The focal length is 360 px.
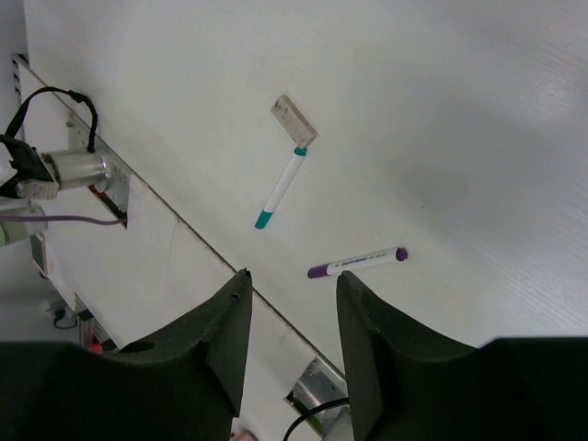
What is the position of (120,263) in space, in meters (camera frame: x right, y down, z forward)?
(-0.350, 0.086, 0.730)

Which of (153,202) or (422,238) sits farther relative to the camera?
(153,202)

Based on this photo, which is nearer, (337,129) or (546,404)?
(546,404)

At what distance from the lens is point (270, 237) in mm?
445

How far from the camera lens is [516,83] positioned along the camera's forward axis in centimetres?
24.7

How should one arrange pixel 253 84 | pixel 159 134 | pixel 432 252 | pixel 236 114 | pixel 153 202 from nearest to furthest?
pixel 432 252
pixel 253 84
pixel 236 114
pixel 159 134
pixel 153 202

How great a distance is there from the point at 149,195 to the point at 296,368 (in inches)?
13.77

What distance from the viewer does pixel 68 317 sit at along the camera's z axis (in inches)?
54.40

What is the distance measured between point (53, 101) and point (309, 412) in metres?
0.714

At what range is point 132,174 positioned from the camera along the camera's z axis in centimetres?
59.8

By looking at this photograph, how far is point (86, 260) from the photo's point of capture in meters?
0.843

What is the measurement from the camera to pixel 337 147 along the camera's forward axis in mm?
350

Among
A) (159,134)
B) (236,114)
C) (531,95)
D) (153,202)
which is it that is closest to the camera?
(531,95)

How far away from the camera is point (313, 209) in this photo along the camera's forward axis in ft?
1.281

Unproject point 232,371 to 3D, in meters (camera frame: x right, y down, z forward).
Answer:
(-0.017, 0.042, 0.100)

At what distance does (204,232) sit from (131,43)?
281 millimetres

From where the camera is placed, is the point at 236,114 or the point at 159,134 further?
the point at 159,134

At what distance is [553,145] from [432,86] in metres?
0.096

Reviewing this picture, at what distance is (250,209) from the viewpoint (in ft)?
1.484

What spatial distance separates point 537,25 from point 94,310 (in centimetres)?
101.1

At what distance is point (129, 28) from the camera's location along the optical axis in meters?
0.495

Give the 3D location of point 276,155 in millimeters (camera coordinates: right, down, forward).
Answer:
(-19, -71, 400)

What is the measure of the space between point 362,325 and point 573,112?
24.1cm
